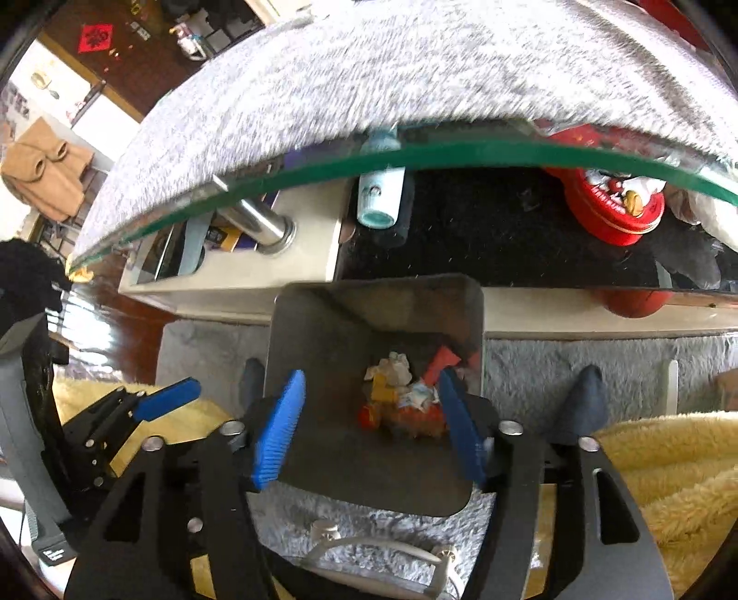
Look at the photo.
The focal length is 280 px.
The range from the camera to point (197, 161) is 12.7 cm.
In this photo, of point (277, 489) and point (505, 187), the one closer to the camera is point (505, 187).
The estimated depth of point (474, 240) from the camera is 23.9 cm.
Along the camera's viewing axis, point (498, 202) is 24.2 cm out.
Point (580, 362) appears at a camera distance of 34.0 cm.
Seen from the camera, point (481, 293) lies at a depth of 20.4 cm.
